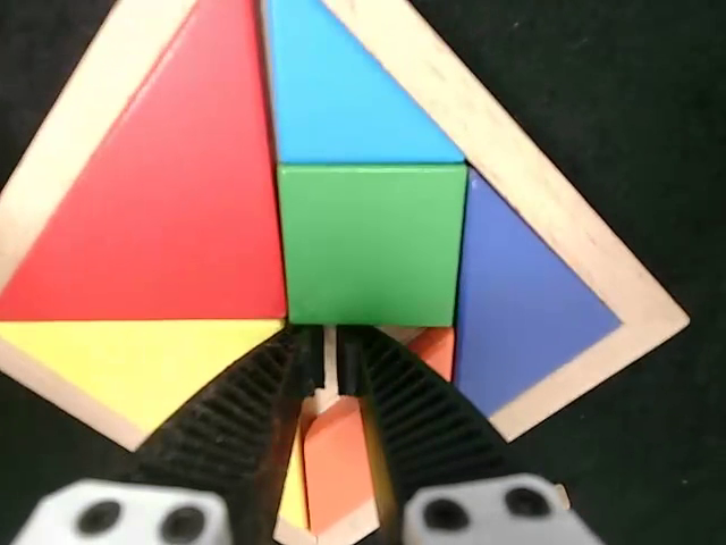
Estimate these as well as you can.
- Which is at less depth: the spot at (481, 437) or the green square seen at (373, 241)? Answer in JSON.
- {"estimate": "spot at (481, 437)"}
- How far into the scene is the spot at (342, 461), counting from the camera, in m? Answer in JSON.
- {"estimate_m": 0.146}
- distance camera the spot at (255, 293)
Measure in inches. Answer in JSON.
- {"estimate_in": 5.1}
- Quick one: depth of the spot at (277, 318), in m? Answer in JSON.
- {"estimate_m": 0.131}
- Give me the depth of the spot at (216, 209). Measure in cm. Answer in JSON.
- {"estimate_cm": 11.9}
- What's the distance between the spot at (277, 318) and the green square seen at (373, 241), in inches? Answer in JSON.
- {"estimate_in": 1.3}
